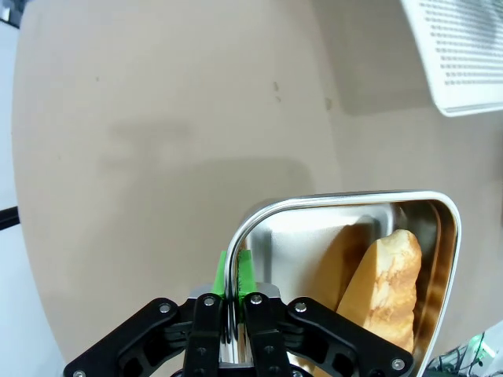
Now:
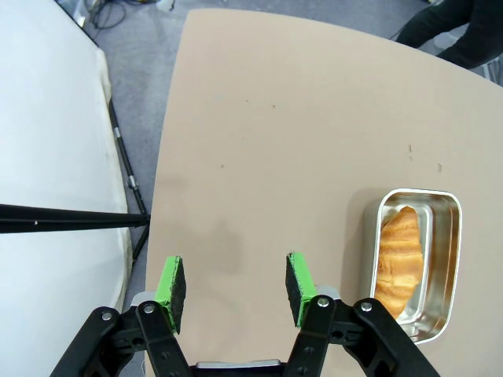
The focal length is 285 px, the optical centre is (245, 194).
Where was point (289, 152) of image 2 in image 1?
[117, 126]
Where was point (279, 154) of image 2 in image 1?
[107, 130]
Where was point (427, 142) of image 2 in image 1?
[306, 73]
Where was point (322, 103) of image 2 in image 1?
[150, 57]
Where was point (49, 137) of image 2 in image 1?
out of view
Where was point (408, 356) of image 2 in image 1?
on the gripper
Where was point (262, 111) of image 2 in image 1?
[86, 87]
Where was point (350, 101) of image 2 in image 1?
[186, 45]
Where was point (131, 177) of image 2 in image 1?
hidden
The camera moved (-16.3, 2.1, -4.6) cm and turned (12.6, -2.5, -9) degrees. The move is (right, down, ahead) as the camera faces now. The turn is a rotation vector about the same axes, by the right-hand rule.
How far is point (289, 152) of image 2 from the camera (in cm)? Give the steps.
Match in image 1: (117, 126)
Lens distortion: too large to triangulate
Estimated depth ≈ 33.0 cm
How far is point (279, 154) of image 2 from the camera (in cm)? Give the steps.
Match in image 1: (107, 130)
Lens distortion: too large to triangulate
Estimated depth ≈ 33.0 cm
